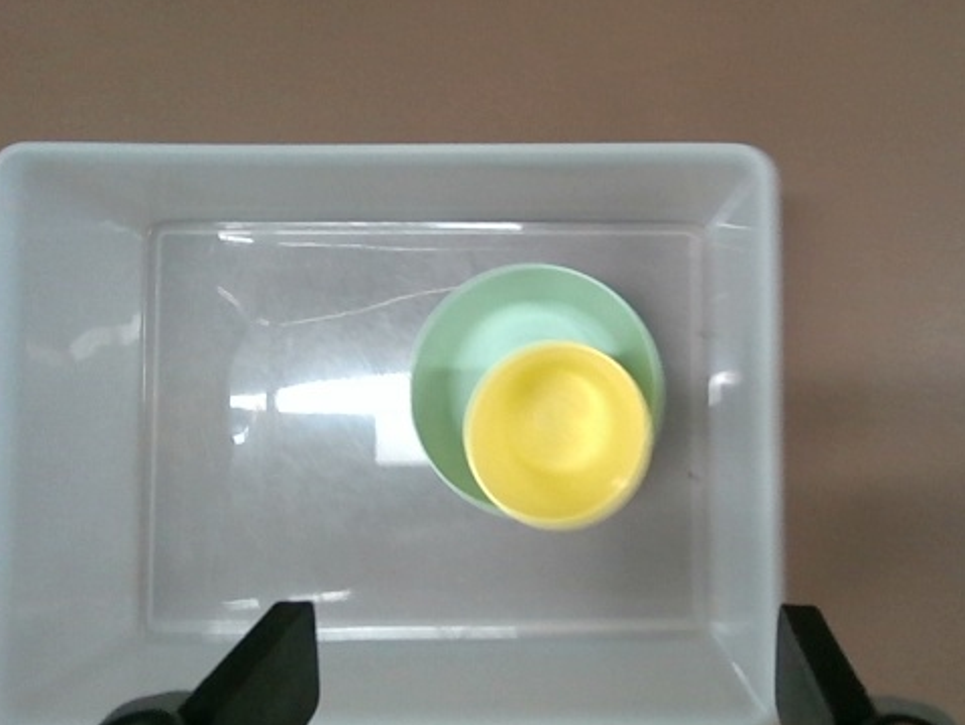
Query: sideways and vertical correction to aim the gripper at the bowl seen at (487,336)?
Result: Correction is 1.8 in left and 2.0 in up.
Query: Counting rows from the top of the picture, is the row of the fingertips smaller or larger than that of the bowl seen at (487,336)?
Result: The row number is larger for the fingertips.
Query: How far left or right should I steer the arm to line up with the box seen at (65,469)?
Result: Probably 9.1 in left.
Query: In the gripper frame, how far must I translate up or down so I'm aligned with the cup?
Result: Move 0.3 in up.
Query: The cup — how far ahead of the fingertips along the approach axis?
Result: I'd say 7.7 in.
